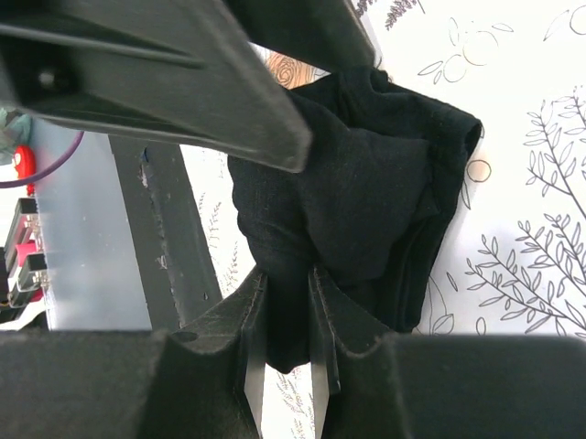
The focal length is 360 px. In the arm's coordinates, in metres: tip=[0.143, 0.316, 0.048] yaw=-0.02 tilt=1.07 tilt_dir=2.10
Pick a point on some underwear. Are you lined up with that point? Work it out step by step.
Underwear: pixel (366, 175)
Going straight down, the gripper lands at: (341, 261)
Error right in the picture ≈ 0.040 m
Error up in the picture ≈ 0.036 m
Picture right, in the arm's axes = (cos(yaw), sin(yaw)) = (cos(-0.02), sin(-0.02)) = (1.000, -0.020)
Picture up, in the arm's axes = (-sin(yaw), cos(yaw)) = (0.020, 1.000)
Move = error right · picture right + error up · picture up = 0.040 · (1.000, -0.020) + 0.036 · (0.020, 1.000) = (0.041, 0.035) m
Target = tip + move = (0.143, 0.316) + (0.041, 0.035) = (0.184, 0.351) m
Length of the move = √(0.041² + 0.035²) = 0.054 m
Lined up (within 0.02 m)? 0.054 ≥ 0.02, so no
